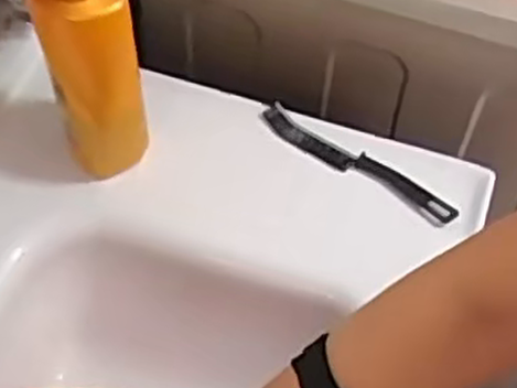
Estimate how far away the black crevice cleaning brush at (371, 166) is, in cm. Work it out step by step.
Opposite edges: (261, 112), (453, 220)
Actual span parallel to the image plane ≈ 21.2 cm
Span in the image = √((453 - 261)² + (220 - 112)²) = 220 px
Focal length ≈ 850 px
Depth = focal length × actual span / span in the image = 850 × 21.2 / 220 = 81.9 cm
